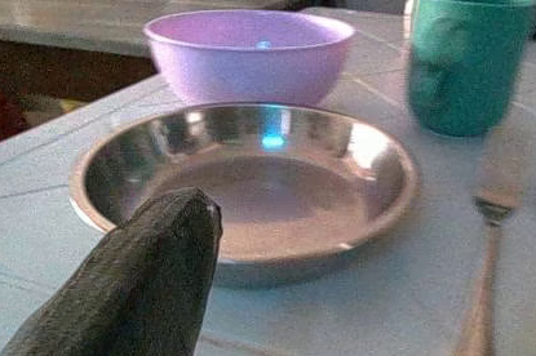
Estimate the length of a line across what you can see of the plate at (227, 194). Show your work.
Actual span: about 14.3 cm
Endpoints: (71, 194), (416, 194)
Span in pixels = 416 - 71 = 345 px
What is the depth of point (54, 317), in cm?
6.1
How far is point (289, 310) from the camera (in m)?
0.199
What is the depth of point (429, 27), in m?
0.341
